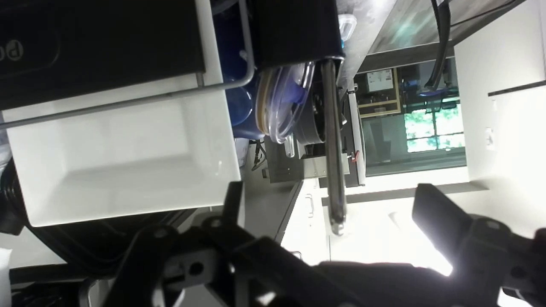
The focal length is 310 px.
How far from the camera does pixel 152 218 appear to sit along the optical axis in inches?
12.39

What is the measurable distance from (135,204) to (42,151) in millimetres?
89

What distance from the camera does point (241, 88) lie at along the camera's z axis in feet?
0.805

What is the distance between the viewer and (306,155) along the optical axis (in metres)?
1.791

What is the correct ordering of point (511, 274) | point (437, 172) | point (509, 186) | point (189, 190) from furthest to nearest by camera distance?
point (437, 172) > point (509, 186) > point (189, 190) > point (511, 274)

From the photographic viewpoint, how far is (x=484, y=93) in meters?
4.546

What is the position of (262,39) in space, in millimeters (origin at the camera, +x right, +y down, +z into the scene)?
(-7, -77, 207)

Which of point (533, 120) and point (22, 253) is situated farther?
point (533, 120)

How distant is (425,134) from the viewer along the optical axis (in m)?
5.725

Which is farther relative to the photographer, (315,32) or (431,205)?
(315,32)

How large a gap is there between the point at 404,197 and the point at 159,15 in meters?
5.709

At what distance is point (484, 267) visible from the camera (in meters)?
0.086

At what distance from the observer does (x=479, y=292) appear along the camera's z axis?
7.4 centimetres

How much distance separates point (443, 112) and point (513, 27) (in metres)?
2.034

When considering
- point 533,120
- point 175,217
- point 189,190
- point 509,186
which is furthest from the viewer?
point 509,186

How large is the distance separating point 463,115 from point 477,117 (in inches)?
19.06

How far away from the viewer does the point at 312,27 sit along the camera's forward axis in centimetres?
20.4

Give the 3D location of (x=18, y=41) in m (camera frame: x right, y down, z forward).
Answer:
(-0.183, -0.082, 0.226)

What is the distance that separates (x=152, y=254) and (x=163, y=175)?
5.78 inches

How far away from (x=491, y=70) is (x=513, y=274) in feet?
17.017

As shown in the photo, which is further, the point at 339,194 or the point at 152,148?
the point at 152,148

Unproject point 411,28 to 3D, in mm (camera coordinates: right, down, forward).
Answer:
(1843, -1681, 4170)

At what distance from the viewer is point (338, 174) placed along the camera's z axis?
0.585 feet
